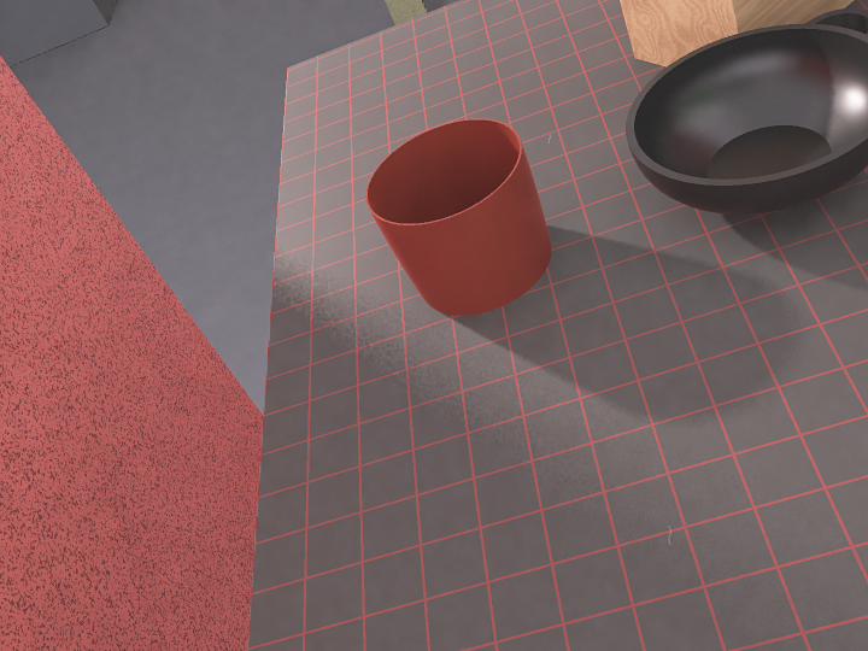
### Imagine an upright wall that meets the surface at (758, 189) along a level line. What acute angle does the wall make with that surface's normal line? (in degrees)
87

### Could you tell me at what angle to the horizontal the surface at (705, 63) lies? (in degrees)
83

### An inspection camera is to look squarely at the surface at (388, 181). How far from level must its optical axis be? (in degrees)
1

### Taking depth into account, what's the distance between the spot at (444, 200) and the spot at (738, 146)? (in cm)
15.6

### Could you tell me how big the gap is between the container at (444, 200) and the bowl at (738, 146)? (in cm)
4.9

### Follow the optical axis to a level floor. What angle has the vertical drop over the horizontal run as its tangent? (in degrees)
40

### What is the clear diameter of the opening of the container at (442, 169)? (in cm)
7.9

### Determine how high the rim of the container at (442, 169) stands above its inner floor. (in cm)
5.8

